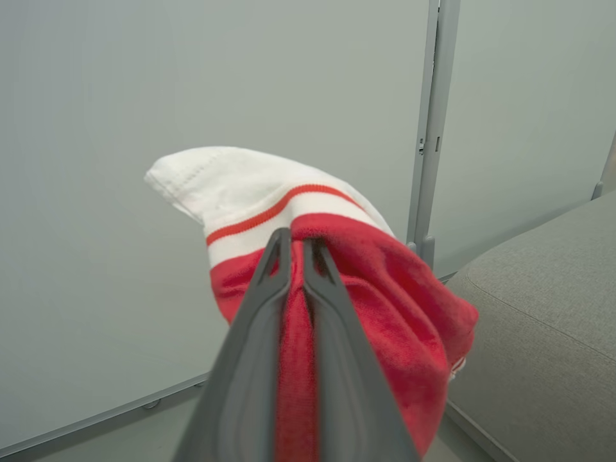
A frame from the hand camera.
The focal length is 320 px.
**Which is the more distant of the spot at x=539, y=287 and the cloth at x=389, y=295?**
The spot at x=539, y=287 is further.

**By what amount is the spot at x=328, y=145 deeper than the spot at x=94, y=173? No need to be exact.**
By about 18 centimetres.

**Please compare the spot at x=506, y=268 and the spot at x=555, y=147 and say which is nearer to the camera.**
The spot at x=506, y=268.

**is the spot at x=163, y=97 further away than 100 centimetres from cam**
no

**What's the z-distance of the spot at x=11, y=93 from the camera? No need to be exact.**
About 33 centimetres from the camera.

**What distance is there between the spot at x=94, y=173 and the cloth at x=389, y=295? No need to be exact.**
About 46 centimetres, straight-line.

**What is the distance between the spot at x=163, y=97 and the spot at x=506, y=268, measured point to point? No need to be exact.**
Close to 58 centimetres.

